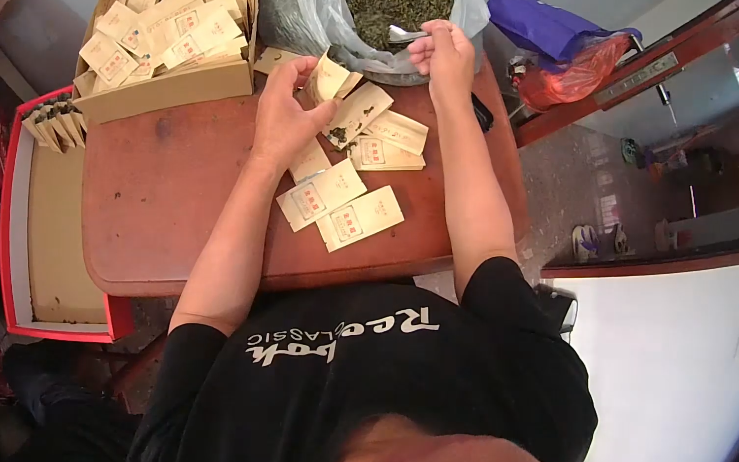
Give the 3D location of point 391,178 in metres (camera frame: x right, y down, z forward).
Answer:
(0.033, -0.074, 0.431)

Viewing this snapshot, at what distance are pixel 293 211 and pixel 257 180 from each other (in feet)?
0.29

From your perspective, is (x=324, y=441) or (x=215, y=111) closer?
(x=324, y=441)

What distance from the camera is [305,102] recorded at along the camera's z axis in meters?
0.38

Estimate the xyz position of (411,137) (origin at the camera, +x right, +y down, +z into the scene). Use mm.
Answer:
(62, -133, 420)

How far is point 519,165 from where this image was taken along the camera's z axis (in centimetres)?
53.0

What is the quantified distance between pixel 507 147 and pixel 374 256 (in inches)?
13.08

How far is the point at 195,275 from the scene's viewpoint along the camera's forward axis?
0.30m

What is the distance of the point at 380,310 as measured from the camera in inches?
11.47

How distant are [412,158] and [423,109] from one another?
0.10 m

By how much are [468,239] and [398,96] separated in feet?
0.83

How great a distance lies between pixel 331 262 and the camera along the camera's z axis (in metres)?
0.40

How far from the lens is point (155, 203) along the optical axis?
33.5 cm

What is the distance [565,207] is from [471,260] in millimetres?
1740

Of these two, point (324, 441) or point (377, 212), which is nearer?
point (324, 441)

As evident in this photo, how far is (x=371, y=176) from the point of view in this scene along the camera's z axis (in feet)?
1.38

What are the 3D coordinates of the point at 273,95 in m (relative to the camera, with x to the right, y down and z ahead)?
(-0.102, -0.147, 0.293)

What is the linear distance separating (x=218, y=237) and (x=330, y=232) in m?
0.15

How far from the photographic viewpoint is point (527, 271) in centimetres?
149.3

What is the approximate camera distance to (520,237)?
1.719 ft
